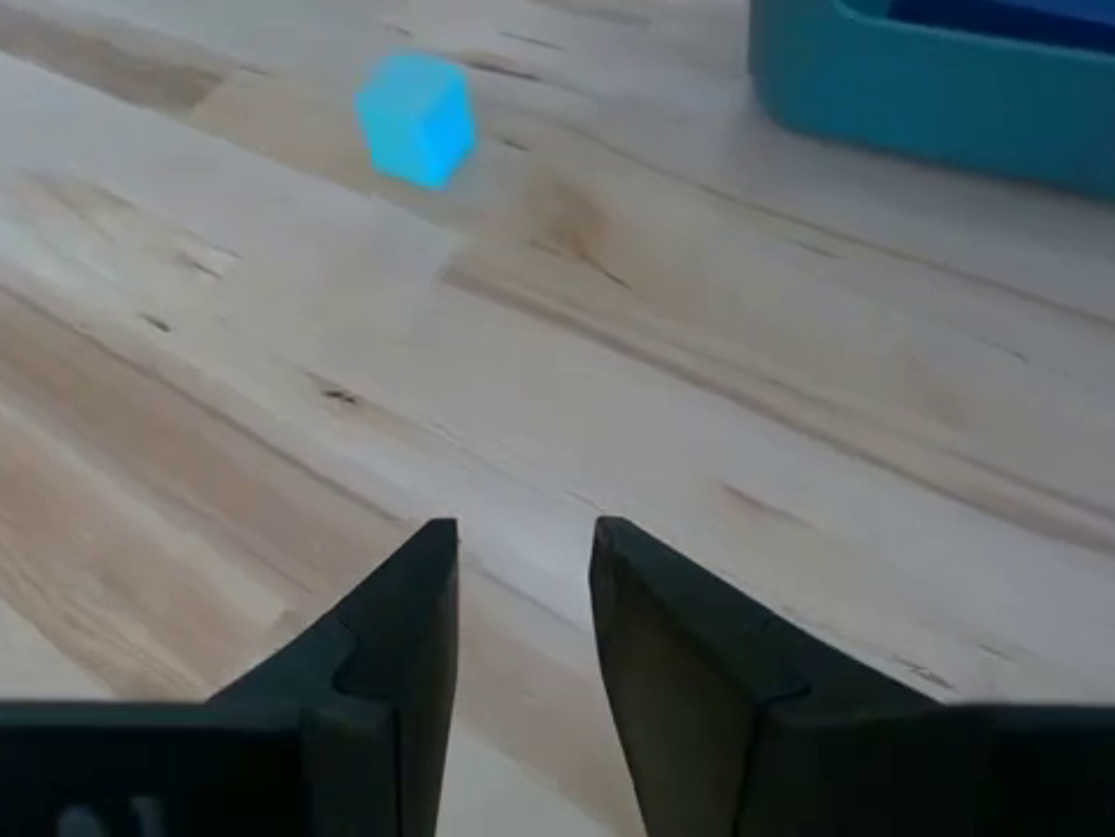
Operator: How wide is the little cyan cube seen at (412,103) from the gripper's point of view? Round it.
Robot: About 4 cm
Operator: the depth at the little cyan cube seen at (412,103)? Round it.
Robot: About 25 cm
